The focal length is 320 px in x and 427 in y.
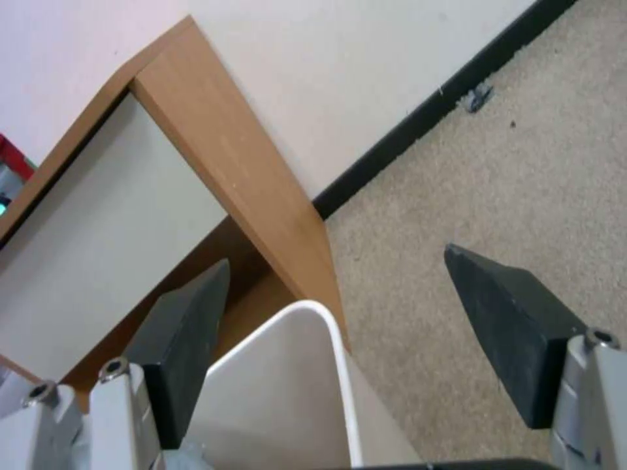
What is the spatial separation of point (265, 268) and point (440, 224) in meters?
0.389

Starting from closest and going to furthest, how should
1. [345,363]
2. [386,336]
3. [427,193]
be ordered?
1. [345,363]
2. [386,336]
3. [427,193]

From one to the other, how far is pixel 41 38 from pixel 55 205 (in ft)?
1.247

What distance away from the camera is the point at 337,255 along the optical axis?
0.707m

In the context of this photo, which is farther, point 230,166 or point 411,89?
point 411,89

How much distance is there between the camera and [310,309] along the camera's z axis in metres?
0.242

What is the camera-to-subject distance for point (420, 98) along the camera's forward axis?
0.717 m

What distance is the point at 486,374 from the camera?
1.337 feet

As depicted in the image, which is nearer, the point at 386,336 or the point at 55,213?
the point at 55,213

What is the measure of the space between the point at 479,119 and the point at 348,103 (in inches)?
10.79

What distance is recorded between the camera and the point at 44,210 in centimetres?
36.5

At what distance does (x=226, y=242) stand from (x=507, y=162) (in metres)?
0.619

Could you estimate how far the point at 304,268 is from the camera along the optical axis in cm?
54.4

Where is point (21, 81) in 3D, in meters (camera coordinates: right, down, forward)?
(-0.561, -0.219, 0.602)

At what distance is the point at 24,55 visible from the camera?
0.585m

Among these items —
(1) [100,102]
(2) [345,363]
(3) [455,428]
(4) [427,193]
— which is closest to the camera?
(2) [345,363]

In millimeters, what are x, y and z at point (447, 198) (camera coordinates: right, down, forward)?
(252, -51, 598)

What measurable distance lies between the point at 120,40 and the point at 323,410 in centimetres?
62.2

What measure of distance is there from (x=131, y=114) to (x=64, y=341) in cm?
29.6

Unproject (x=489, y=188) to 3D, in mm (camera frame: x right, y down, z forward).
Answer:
(306, -60, 551)

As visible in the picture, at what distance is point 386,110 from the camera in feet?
2.358

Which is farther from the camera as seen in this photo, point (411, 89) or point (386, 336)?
point (411, 89)

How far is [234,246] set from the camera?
80.5 centimetres
